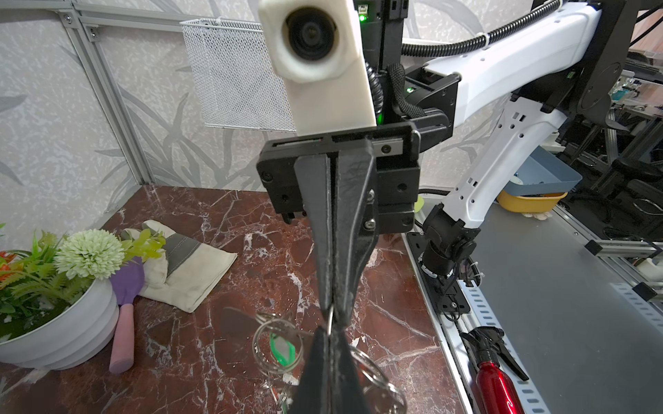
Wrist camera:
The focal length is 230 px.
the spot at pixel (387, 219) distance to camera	6 in
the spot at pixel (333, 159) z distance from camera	5 in
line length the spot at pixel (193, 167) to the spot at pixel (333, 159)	28 in
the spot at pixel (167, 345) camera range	14 in
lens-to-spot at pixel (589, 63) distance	10 in
